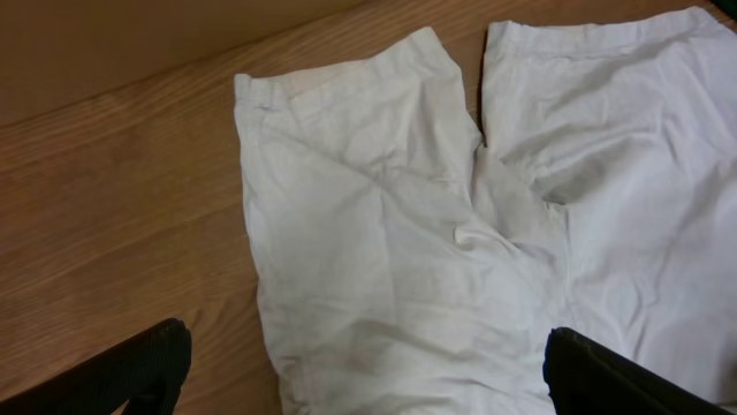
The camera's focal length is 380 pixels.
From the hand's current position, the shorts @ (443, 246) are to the right.
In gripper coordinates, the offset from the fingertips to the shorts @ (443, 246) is 3.0 inches right, 5.3 inches down and 10.4 inches forward.
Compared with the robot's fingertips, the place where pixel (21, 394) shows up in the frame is lower.
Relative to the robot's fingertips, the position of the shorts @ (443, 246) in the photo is higher.
